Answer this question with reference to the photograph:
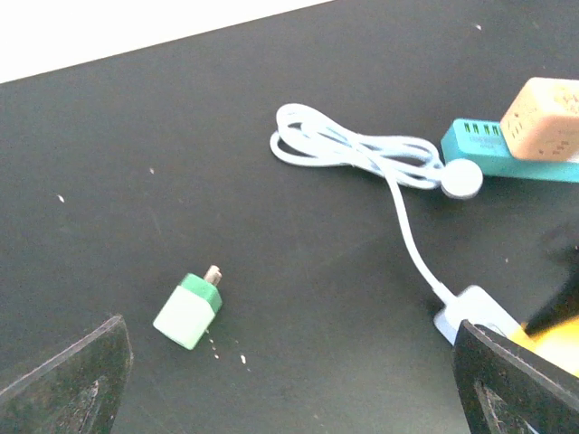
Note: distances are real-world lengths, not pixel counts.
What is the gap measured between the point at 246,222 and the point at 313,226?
63 millimetres

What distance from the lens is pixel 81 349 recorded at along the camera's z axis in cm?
7.7

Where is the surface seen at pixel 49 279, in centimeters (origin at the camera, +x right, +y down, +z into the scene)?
(-20.1, 5.0, 29.3)

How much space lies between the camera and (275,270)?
12.26 inches

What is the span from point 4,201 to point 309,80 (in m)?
0.348

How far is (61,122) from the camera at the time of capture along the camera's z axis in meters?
0.379

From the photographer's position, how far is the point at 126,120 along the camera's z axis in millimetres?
387

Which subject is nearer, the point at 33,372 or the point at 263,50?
the point at 33,372

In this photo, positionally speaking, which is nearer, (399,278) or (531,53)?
(399,278)

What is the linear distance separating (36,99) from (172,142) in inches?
6.66

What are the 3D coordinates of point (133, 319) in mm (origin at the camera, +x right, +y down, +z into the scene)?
(-125, 80, 282)

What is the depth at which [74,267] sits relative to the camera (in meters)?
0.300

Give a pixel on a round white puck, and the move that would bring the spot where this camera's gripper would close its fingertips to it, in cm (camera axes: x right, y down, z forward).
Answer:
[461,179], offset (16.6, -7.2, 24.7)

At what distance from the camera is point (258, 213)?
339mm

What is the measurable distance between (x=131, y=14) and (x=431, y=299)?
0.472 metres

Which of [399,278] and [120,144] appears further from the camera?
[120,144]

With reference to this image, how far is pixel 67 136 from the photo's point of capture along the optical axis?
0.370 m

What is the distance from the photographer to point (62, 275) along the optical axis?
29.5cm

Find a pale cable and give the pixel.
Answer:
(352,148)
